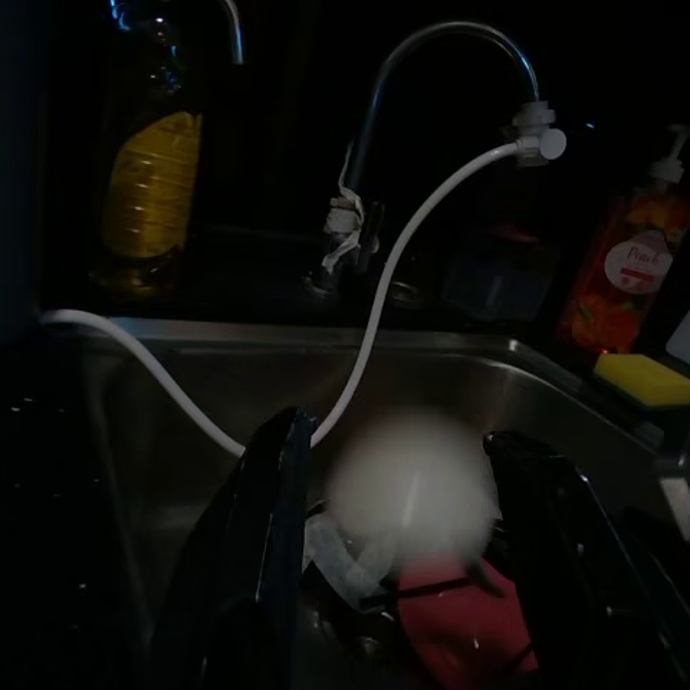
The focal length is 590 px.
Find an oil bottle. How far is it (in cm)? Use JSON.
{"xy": [151, 128], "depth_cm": 48.3}
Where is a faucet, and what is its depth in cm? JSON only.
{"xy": [347, 214], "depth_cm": 58.3}
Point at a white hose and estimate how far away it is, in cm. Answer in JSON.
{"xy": [88, 319], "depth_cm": 43.0}
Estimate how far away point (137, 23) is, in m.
0.44
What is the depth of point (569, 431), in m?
0.66
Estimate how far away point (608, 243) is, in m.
0.69
